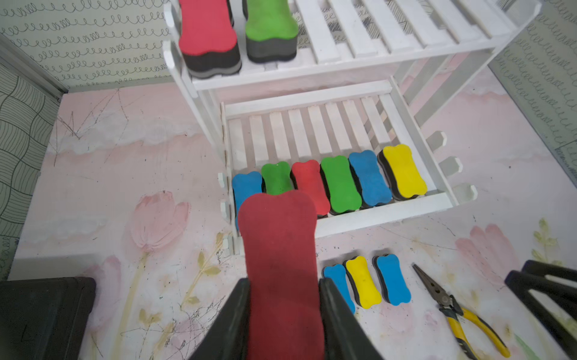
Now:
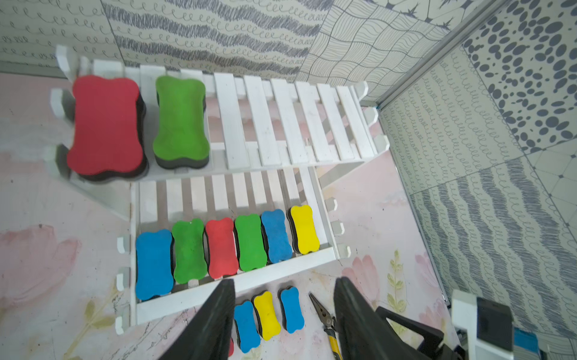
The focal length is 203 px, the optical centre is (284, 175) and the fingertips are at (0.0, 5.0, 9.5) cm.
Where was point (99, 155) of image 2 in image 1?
[202, 38]
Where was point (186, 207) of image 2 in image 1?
[271, 155]
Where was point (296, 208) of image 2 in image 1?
[389, 149]
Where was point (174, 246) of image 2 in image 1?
[265, 186]
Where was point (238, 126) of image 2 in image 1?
[322, 23]
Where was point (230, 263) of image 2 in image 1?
[321, 203]
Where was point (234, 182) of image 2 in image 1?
[315, 128]
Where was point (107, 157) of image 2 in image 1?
[208, 38]
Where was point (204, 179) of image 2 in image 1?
[283, 123]
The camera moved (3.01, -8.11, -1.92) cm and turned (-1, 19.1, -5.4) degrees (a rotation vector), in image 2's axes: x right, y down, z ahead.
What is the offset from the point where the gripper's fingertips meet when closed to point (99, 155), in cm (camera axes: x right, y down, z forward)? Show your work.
In image 1: (202, 38)
Lens distortion: small
Corrected for the turn = (202, 38) rotated by (1, -19.1, 5.4) degrees = (124, -10)
Shift in y = -10 − 155 = -165 px
Pixels from centre = -10 − 175 = -185 px
Depth = (focal length × move down − pixels from centre × move ahead) / shift = (203 × (-8.11) − (-185) × (-1.92)) / (-165) = (-1646.33 − 355.2) / (-165) = -2001.53 / (-165) = 12.1 cm
Right of the camera = (x − centre x) × depth / focal length = (99 − 284) × 12.1 / 203 = -11.0 cm
Down from the camera = (y − centre y) × depth / focal length = (155 − 175) × 12.1 / 203 = -1.2 cm
From the fingertips = (right, down, depth) − fingertips = (-11.0, -1.2, 12.1) − (0.0, 5.0, 9.5) = (-11.0, -6.2, 2.6) cm
Would closing now pinch that exact spot? no
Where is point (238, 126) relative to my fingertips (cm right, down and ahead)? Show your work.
In image 1: (322, 23)
Lens distortion: small
Corrected for the turn = (322, 23) rotated by (1, -19.1, 5.4) degrees = (268, 21)
Shift in y = 21 − 126 = -105 px
Pixels from centre = 21 − 175 = -154 px
Depth = (focal length × move down − pixels from centre × move ahead) / shift = (203 × (-8.11) − (-154) × (-1.92)) / (-105) = (-1646.33 − 295.68) / (-105) = -1942.01 / (-105) = 18.5 cm
Right of the camera ≈ -4.3 cm
Down from the camera ≈ -4.2 cm
From the fingertips = (right, down, depth) − fingertips = (-4.3, -4.2, 18.5) − (0.0, 5.0, 9.5) = (-4.3, -9.2, 9.0) cm
Would closing now pinch that exact spot? no
